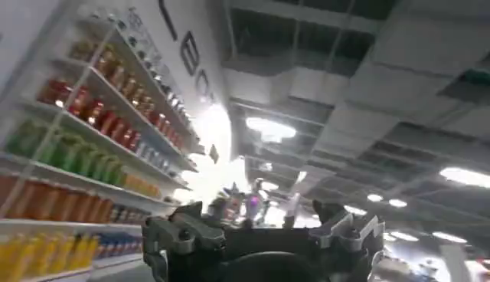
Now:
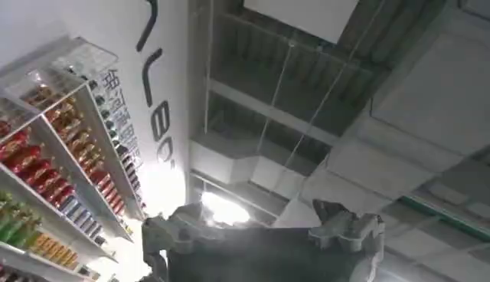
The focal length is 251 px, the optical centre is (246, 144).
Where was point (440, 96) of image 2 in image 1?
out of view
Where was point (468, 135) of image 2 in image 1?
out of view
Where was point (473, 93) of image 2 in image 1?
out of view
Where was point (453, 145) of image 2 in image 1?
out of view
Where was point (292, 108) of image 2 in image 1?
[324, 1]
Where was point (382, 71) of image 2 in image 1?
out of view
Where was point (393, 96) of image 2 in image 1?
out of view
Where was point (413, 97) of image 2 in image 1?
out of view
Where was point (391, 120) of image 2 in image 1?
out of view
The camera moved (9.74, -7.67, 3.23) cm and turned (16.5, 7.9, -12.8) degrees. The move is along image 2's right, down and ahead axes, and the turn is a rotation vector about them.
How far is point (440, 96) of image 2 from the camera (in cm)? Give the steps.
Same point in image 1: out of view, so can't triangulate
Depth ~ 143.6 cm
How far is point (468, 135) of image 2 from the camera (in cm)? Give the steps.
Same point in image 1: out of view, so can't triangulate
Depth ~ 150.6 cm
